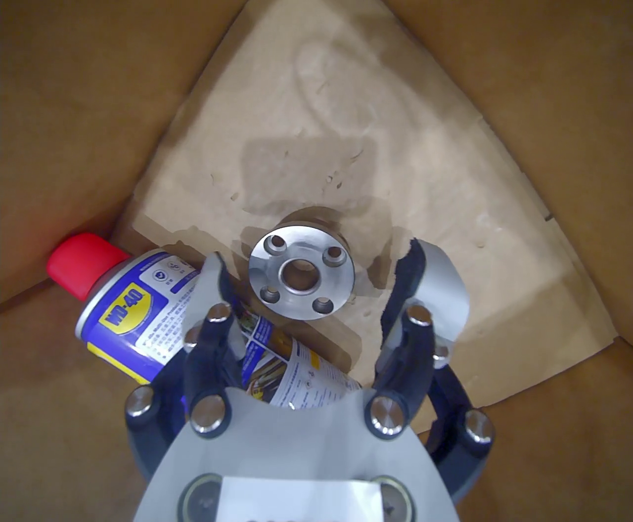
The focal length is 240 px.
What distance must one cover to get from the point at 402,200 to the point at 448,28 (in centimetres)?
6.9

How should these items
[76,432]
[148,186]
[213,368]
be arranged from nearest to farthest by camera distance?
[213,368], [76,432], [148,186]

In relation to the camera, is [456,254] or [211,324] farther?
[456,254]

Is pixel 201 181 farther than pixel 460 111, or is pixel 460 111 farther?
pixel 201 181

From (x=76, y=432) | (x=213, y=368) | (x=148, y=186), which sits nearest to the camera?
(x=213, y=368)

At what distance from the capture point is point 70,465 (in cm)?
9.1

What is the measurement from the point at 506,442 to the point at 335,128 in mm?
231

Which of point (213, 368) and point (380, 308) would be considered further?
point (380, 308)

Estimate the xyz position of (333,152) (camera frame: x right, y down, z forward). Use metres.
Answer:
(0.013, -0.050, 0.116)

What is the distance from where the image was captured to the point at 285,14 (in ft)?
0.314

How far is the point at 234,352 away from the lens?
82 millimetres

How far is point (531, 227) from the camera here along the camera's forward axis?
0.377 feet

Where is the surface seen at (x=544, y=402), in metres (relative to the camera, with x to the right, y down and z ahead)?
(0.164, 0.102, 0.145)

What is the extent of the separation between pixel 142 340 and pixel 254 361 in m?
0.051

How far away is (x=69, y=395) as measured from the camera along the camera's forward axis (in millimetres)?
107

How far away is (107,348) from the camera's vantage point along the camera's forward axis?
0.337 ft

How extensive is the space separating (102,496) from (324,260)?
0.479ft

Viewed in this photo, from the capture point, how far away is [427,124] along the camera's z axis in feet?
0.344

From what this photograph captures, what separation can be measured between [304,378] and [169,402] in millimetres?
66

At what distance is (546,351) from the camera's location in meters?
0.143

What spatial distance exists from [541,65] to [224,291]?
127mm

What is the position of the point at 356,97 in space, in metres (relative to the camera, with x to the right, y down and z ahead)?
(0.022, -0.072, 0.105)

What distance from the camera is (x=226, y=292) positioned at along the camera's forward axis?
0.099m
